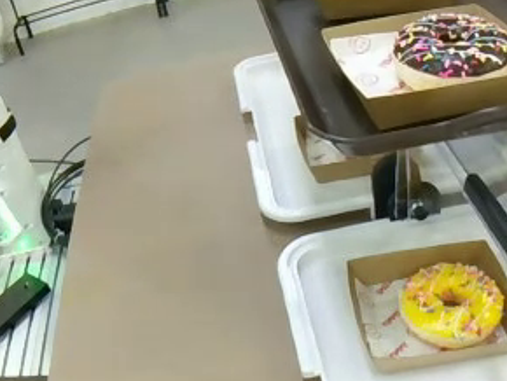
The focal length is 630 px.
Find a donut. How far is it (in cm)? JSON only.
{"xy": [450, 303], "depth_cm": 56.7}
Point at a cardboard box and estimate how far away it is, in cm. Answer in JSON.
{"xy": [388, 268], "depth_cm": 62.2}
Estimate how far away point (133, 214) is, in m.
0.786
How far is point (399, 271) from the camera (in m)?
0.623
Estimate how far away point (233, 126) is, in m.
0.908
